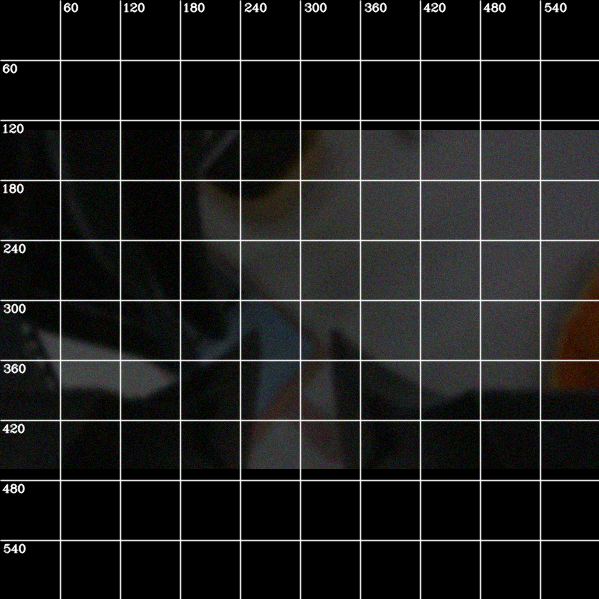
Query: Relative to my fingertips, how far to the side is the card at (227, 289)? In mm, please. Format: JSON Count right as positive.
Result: {"right_mm": -56}
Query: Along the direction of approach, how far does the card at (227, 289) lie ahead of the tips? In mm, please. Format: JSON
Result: {"result_mm": 85}
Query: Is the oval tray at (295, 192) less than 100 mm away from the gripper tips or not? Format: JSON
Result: {"result": false}
